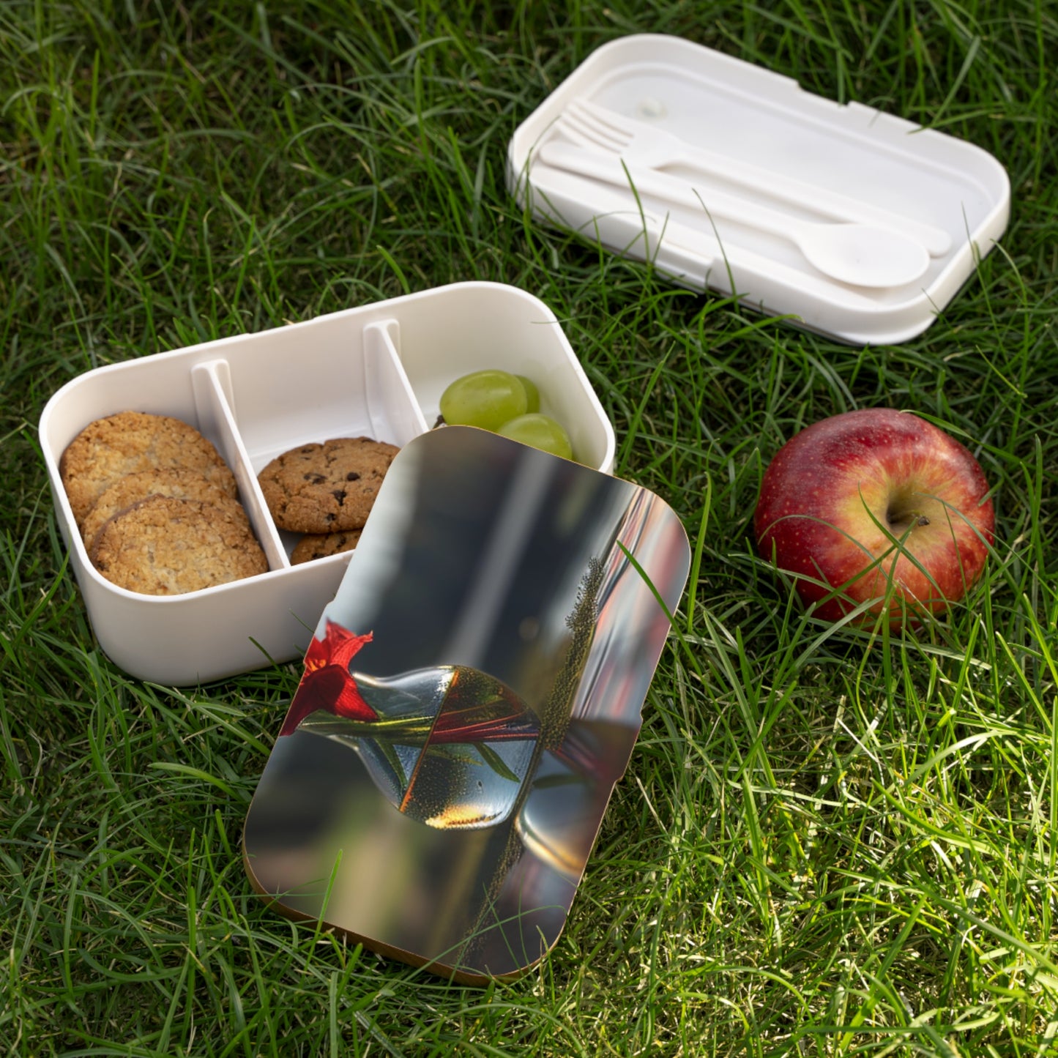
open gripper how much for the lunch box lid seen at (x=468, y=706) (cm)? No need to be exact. About 10 cm
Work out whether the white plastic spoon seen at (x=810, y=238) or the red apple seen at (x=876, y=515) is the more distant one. The white plastic spoon
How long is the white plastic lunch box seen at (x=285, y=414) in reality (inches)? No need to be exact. About 7 in
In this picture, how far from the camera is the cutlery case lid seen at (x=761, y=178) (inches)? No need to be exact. About 28 in
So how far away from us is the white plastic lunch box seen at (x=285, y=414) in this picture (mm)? About 642 mm
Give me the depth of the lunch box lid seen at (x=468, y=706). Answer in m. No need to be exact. About 0.55 m
